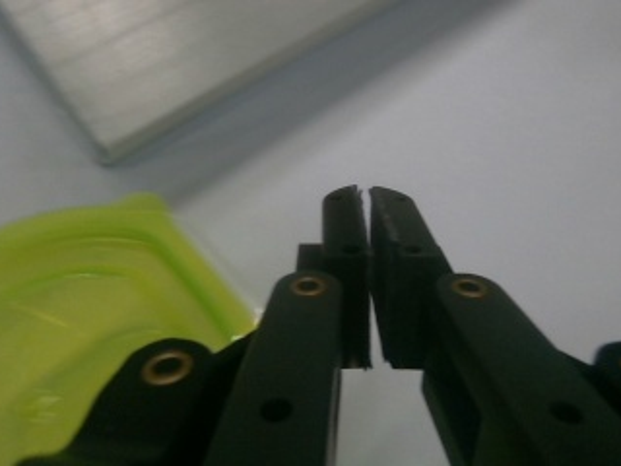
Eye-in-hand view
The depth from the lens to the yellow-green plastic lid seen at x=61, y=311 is 17.5 cm.
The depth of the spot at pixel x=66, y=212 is 19.6 cm.
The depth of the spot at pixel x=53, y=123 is 22.3 cm.
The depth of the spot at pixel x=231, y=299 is 17.5 cm.
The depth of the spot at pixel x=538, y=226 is 19.0 cm.
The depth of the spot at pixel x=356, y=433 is 14.9 cm.
